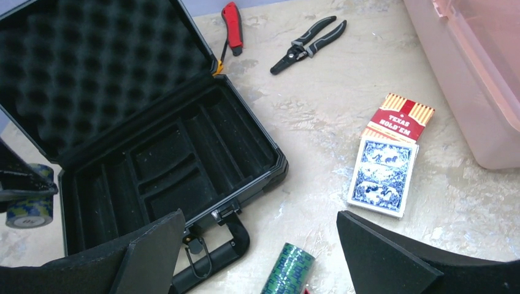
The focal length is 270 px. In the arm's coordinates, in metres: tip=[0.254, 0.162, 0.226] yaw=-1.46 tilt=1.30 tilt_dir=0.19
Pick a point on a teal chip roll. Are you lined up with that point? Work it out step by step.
Teal chip roll: pixel (286, 282)
Where the gripper would land if lowered straight down: (305, 265)
Gap right in the image ≈ -0.022 m
Gap up in the image ≈ -0.017 m
Image right, in the arm's axes = (cos(yaw), sin(yaw)) = (cos(-1.46), sin(-1.46)) = (0.111, -0.994)
Image up, in the arm's axes = (-sin(yaw), cos(yaw)) = (0.994, 0.111)
Move = gap right × image right + gap up × image up = -0.022 × (0.111, -0.994) + (-0.017) × (0.994, 0.111) = (-0.019, 0.020) m
Goal = tip + move = (0.254, 0.162) + (-0.019, 0.020) = (0.235, 0.182) m
Distance to move = √((-0.019)² + 0.020²) = 0.028 m
Lined up (within 0.02 m)? 0.028 ≥ 0.02, so no
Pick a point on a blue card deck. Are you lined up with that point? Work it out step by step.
Blue card deck: pixel (378, 191)
Where the gripper would land if lowered straight down: (305, 265)
Gap right in the image ≈ 0.093 m
Gap up in the image ≈ 0.080 m
Image right, in the arm's axes = (cos(yaw), sin(yaw)) = (cos(-1.46), sin(-1.46)) = (0.111, -0.994)
Image up, in the arm's axes = (-sin(yaw), cos(yaw)) = (0.994, 0.111)
Move = gap right × image right + gap up × image up = 0.093 × (0.111, -0.994) + 0.080 × (0.994, 0.111) = (0.090, -0.084) m
Goal = tip + move = (0.254, 0.162) + (0.090, -0.084) = (0.344, 0.078) m
Distance to move = √(0.090² + (-0.084)²) = 0.123 m
Lined up (within 0.02 m)? 0.123 ≥ 0.02, so no
